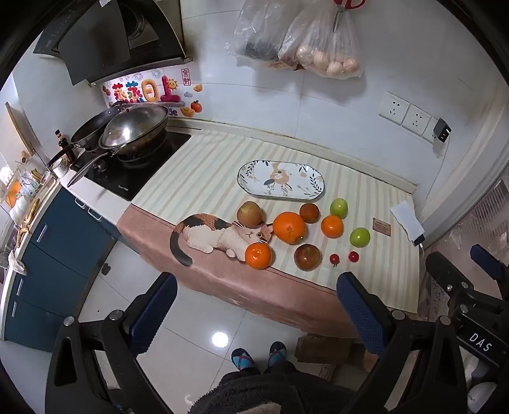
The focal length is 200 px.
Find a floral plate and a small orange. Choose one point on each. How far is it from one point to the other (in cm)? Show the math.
Floral plate: pixel (260, 177), depth ≈ 63.7 cm
Small orange: pixel (331, 224), depth ≈ 49.4 cm
Offset across the image ≈ 23.9 cm
Depth offset = 63.7 − 49.4 = 14.3 cm
Distance = √(offset across the image² + depth offset²) = √(23.9² + 14.3²) = 27.9 cm
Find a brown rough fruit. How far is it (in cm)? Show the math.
Position in the image: (250, 216)
Opposite edges: (240, 206), (260, 223)
Span in pixels = √((260 − 240)² + (223 − 206)²) = 26 px
Real span ≈ 6.7 cm
Depth = focal length × real span / span in pixels = 200 × 6.7 / 26 = 51.5 cm
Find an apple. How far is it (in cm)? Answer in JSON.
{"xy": [338, 206], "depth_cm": 52.2}
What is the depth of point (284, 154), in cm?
71.9
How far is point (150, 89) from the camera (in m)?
0.71
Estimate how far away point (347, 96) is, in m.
0.49
